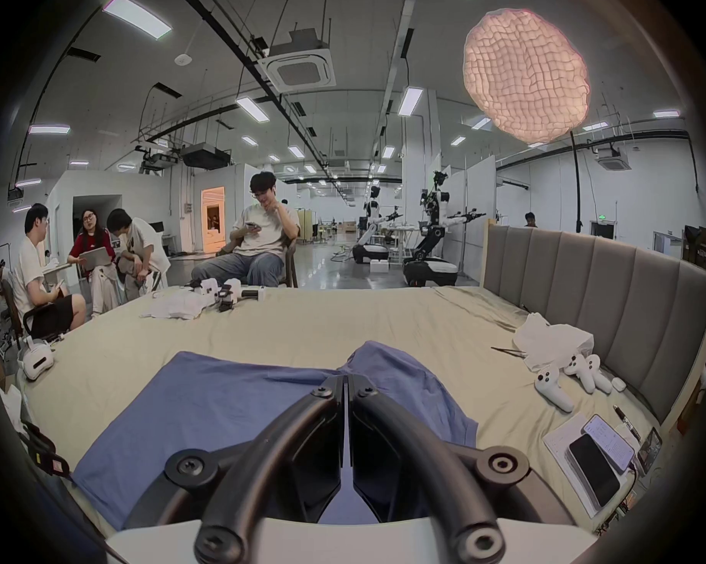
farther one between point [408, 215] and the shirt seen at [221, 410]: point [408, 215]
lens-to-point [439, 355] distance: 0.52 m
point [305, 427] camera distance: 0.06 m
